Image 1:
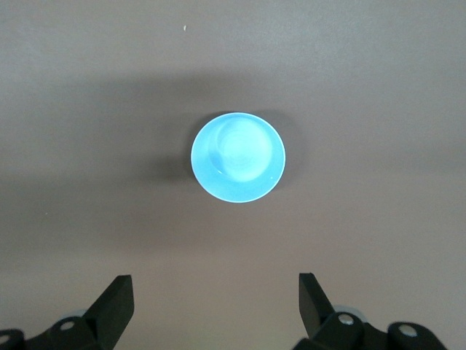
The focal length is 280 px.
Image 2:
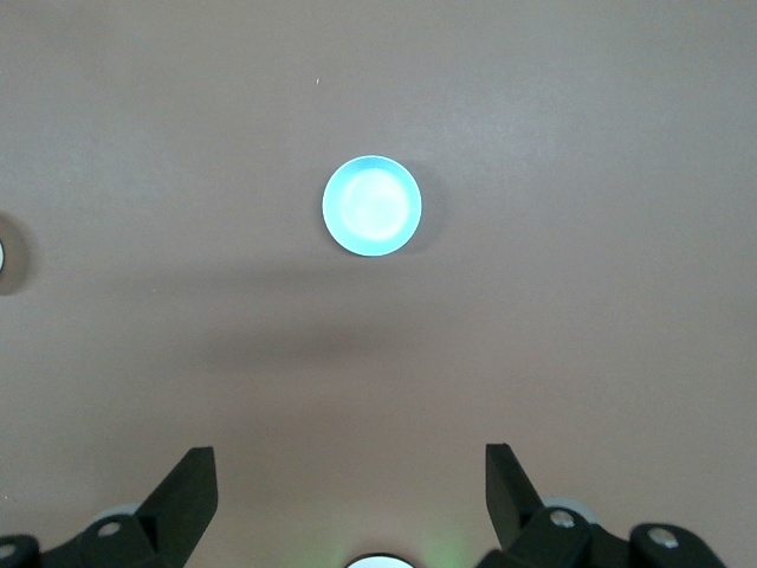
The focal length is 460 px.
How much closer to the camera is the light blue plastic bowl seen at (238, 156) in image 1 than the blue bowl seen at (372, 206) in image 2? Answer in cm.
19.5cm.

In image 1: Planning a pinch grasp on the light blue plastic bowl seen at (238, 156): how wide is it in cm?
Around 12.2cm.

